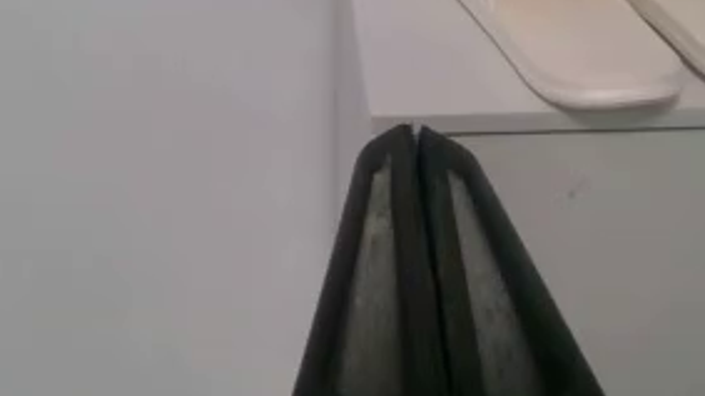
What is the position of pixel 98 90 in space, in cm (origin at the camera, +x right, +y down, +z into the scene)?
(-17.2, -7.3, 54.6)

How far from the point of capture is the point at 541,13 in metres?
0.34

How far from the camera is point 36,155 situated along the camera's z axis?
57.1 centimetres

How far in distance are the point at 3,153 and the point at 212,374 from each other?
0.887 feet

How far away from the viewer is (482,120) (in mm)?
295

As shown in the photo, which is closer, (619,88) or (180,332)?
(619,88)

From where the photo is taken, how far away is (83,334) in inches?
26.68

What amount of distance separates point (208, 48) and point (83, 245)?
19.5 centimetres

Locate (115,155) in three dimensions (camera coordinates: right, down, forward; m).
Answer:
(-0.170, -0.030, 0.577)

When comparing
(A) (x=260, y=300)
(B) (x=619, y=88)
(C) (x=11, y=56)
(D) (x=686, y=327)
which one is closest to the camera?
(B) (x=619, y=88)

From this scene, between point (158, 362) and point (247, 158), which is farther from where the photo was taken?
point (158, 362)

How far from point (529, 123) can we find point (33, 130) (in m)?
0.39

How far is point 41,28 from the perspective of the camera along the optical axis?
516 mm

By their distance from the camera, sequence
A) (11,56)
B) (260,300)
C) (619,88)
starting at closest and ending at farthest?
(619,88) → (11,56) → (260,300)

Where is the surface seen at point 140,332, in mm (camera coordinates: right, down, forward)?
(-179, 113, 681)

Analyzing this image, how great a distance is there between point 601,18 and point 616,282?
11.4 cm

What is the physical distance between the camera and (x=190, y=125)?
56.7 cm

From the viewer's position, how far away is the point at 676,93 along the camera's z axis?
0.29 meters

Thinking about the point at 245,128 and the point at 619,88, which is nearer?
the point at 619,88

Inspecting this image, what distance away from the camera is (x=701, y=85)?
316mm

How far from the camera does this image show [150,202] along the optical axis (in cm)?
60.2

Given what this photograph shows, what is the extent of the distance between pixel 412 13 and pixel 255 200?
28.2 centimetres

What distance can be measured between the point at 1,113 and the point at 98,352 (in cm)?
23.8
